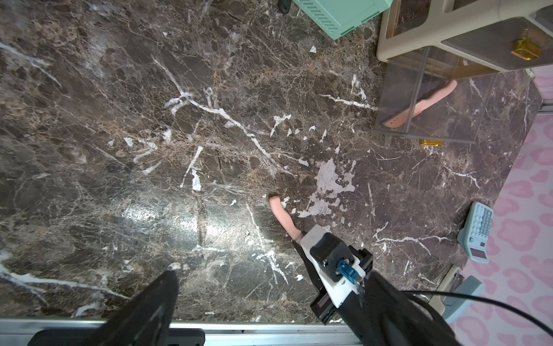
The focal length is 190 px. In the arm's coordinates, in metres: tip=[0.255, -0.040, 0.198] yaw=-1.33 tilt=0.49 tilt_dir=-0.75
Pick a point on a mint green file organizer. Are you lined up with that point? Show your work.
Mint green file organizer: at (338, 16)
Where the gripper would land: (214, 184)
Error right in the image ≈ 0.155 m
Error up in the image ≈ 0.197 m
Image right, in the arm's axes = (cos(yaw), sin(yaw)) = (cos(-1.33), sin(-1.33)) = (0.238, -0.971)
Image up, in the arm's axes = (-sin(yaw), cos(yaw)) = (0.971, 0.238)
Move = error right × image right + error up × image up = 0.155 × (0.238, -0.971) + 0.197 × (0.971, 0.238) = (0.228, -0.104) m
Target = tip + move = (0.255, -0.040) + (0.228, -0.104) = (0.483, -0.144) m
Length of the move = √(0.228² + (-0.104)²) = 0.251 m
Lined up (within 0.02 m)? 0.251 ≥ 0.02, so no
